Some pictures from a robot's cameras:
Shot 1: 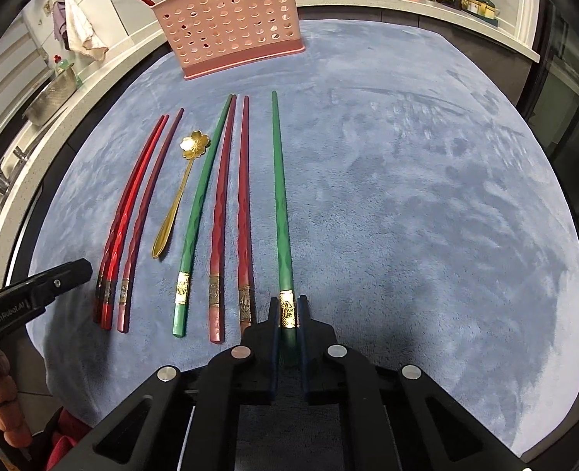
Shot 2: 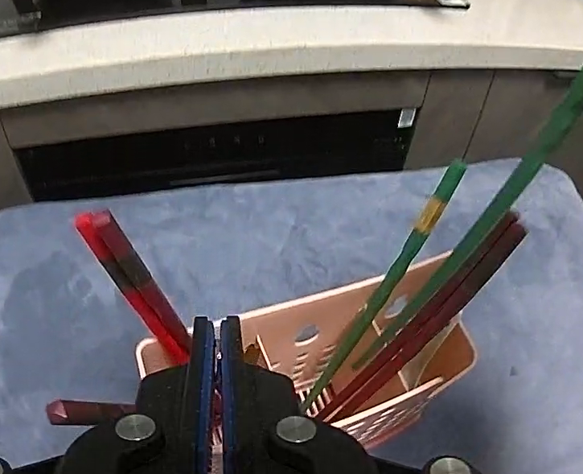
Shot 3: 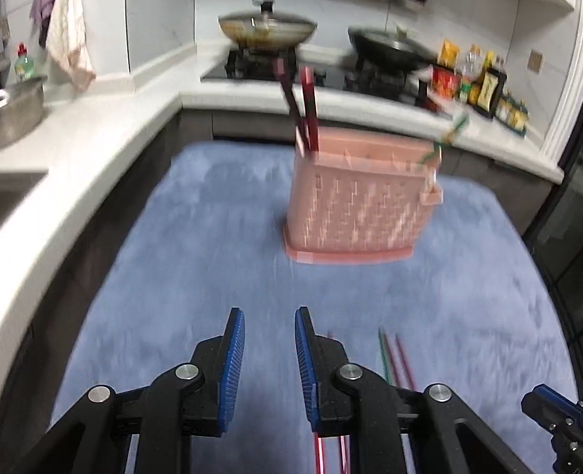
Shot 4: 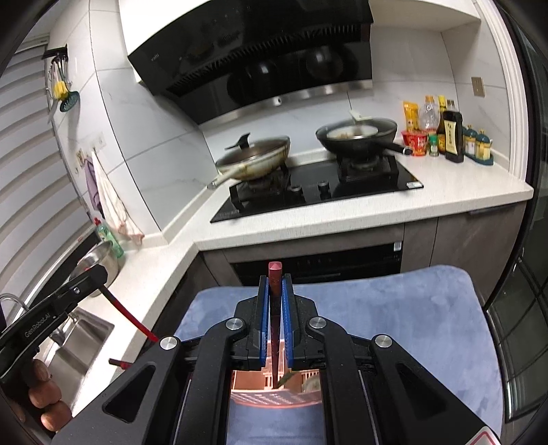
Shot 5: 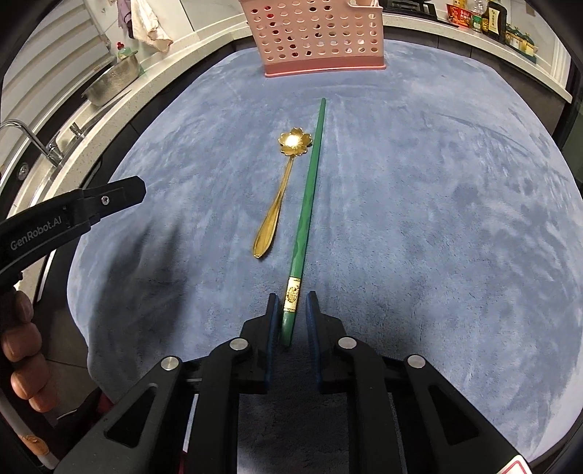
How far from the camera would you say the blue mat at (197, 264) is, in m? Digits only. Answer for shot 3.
0.348
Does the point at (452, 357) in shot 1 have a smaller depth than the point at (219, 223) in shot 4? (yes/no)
Yes
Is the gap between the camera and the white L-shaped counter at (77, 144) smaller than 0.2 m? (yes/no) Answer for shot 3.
No
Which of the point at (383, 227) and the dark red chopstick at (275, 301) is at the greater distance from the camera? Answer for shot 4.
point at (383, 227)
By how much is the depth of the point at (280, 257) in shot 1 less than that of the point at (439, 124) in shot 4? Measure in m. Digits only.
0.517
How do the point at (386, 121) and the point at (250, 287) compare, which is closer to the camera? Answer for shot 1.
point at (250, 287)
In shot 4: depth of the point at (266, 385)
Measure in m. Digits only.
0.257
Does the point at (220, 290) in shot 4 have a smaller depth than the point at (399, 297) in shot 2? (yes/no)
No
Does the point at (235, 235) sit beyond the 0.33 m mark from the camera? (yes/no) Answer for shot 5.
No
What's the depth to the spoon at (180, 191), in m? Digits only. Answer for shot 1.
0.177
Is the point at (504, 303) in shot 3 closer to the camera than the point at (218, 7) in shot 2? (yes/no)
Yes
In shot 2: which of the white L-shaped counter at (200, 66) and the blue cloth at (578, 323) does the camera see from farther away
white L-shaped counter
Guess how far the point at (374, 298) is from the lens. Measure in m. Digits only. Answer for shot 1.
0.119
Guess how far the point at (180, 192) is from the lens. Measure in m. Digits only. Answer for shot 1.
0.177
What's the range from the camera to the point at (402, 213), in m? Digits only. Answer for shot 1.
0.137
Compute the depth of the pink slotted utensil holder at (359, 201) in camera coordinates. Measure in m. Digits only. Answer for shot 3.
0.313
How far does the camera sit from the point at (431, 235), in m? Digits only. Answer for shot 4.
0.540
